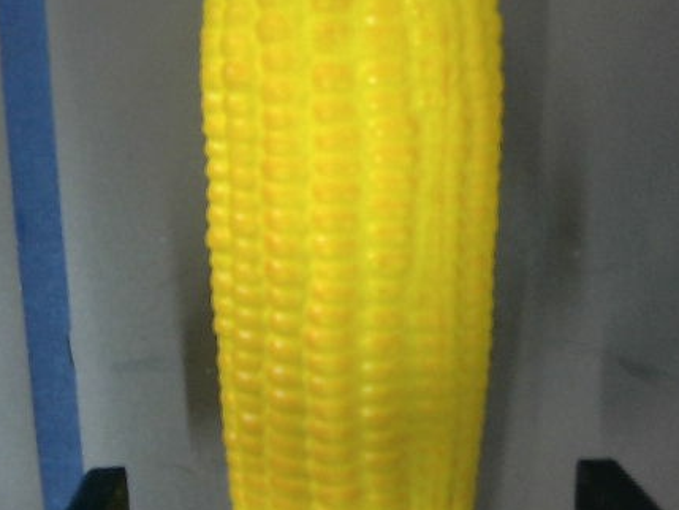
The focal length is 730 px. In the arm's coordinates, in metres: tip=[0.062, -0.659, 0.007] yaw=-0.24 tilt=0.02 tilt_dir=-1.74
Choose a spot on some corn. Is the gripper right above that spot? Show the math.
Corn: pixel (350, 32)
Where the gripper would land: (348, 484)
Gap right in the image ~ -0.003 m
Gap up in the image ~ 0.091 m
Image right, in the arm's axes = (cos(yaw), sin(yaw)) = (cos(-0.24), sin(-0.24)) = (0.971, -0.238)
Image up, in the arm's axes = (-sin(yaw), cos(yaw)) = (0.238, 0.971)
Move = gap right * image right + gap up * image up = -0.003 * (0.971, -0.238) + 0.091 * (0.238, 0.971) = (0.019, 0.089) m
New position = tip + move = (0.062, -0.659) + (0.019, 0.089) = (0.081, -0.570) m
Length of the move = sqrt(0.019**2 + 0.089**2) = 0.091 m
Lined up (within 0.02 m)? 0.091 >= 0.02, so no
